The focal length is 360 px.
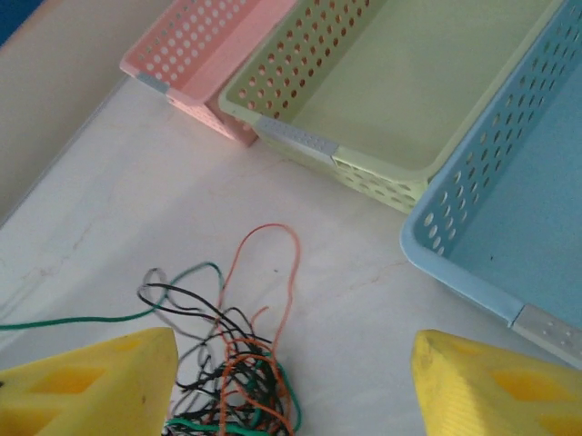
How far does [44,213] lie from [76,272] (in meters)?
0.161

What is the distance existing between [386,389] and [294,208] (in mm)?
166

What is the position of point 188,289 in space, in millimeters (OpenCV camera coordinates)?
(-96, 68, 341)

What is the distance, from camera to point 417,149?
297 mm

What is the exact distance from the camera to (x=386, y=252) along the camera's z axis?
0.894 feet

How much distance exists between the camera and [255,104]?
13.42 inches

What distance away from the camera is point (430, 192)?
0.623 feet

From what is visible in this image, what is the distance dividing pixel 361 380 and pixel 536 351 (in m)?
0.106

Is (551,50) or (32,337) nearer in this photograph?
(551,50)

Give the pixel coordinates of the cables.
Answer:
(245, 382)

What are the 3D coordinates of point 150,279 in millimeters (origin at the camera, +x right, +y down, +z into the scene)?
(-143, 63, 368)

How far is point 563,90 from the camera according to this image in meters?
0.265

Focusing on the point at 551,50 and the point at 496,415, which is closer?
the point at 496,415

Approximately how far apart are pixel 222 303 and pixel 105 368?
251mm

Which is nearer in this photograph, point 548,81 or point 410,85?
point 548,81

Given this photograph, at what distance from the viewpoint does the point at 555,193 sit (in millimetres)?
236

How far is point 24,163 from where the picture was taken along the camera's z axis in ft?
2.075

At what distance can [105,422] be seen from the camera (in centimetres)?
6.2
